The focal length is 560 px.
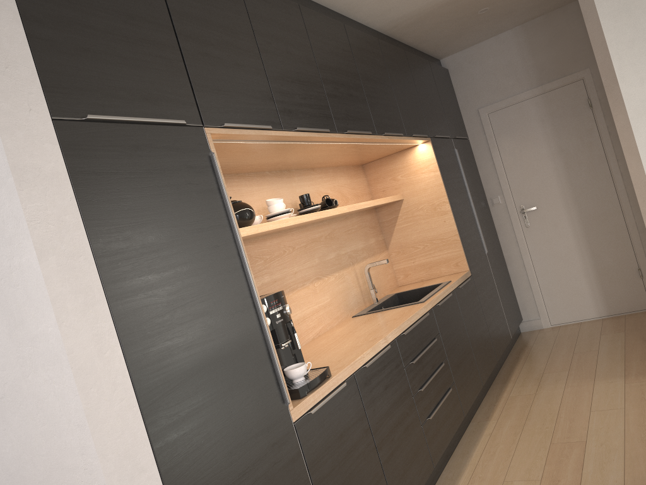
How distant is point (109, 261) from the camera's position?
1.49 m

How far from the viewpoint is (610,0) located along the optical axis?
3306 millimetres

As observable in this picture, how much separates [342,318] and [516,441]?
1.25 meters

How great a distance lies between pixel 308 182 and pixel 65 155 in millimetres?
2335

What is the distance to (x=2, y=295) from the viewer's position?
1.40 meters

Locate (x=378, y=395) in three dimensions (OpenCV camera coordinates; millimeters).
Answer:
(255, 695, 2551)

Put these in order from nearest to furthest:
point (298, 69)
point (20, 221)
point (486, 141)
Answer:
point (20, 221)
point (298, 69)
point (486, 141)

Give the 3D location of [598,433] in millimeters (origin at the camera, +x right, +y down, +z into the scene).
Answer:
(1450, 1005, 2946)

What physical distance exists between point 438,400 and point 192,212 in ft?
6.40

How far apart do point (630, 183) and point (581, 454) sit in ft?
9.20

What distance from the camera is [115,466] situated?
4.43ft

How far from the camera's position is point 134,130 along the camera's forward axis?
5.52 feet

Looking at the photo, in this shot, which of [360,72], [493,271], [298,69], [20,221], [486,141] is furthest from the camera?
[486,141]

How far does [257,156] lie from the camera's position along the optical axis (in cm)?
273

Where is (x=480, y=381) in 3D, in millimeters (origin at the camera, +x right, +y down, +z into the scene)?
(1070, 941, 3804)

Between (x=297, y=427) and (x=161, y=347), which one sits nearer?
(x=161, y=347)

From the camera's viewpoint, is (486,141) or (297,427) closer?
(297,427)

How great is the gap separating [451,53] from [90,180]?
443 centimetres

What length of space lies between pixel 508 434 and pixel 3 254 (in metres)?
2.85

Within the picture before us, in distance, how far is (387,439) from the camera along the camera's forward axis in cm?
252

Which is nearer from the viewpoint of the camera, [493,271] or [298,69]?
[298,69]

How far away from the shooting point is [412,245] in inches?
174

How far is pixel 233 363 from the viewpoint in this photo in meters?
1.79
